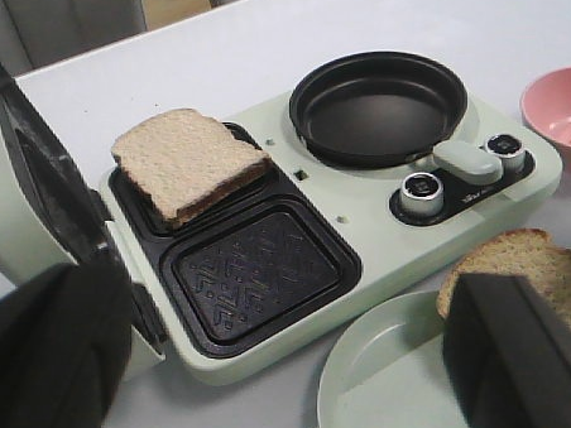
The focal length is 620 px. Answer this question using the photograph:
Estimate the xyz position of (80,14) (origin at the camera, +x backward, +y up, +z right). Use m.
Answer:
(-1.244, 0.404, -0.416)

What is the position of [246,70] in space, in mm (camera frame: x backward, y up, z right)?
(-789, 186, -50)

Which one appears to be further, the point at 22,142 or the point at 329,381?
the point at 329,381

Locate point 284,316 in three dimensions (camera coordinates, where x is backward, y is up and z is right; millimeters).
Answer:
(-449, -73, 0)

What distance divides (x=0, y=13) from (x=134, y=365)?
1.089m

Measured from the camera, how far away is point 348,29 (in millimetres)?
825

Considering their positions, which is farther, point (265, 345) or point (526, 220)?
point (526, 220)

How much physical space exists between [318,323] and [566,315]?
0.164 m

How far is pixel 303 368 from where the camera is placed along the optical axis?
18.95 inches

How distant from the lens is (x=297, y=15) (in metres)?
0.871

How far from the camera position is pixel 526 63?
0.714 metres

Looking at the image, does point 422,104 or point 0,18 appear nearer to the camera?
point 422,104

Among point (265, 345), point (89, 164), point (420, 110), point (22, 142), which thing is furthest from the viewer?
point (89, 164)

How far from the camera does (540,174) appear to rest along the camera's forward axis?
50.6cm

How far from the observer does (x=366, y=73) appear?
637 millimetres

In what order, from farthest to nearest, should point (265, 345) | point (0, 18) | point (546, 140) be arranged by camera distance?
1. point (0, 18)
2. point (546, 140)
3. point (265, 345)

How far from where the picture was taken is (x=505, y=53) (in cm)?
73.4

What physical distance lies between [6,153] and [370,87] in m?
0.405

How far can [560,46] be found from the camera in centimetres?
72.9

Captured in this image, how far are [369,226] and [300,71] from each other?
340mm

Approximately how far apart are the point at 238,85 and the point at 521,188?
1.291ft

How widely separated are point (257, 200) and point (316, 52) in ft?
1.093

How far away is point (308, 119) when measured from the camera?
0.606 metres
